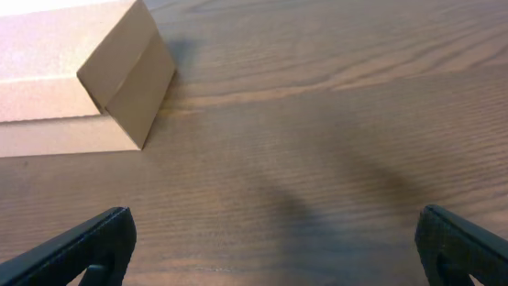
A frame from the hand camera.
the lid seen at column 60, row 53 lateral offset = 7.1 inches to the left
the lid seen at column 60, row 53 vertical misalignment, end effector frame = 0.7 inches up
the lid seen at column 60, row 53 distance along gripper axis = 7.0 inches
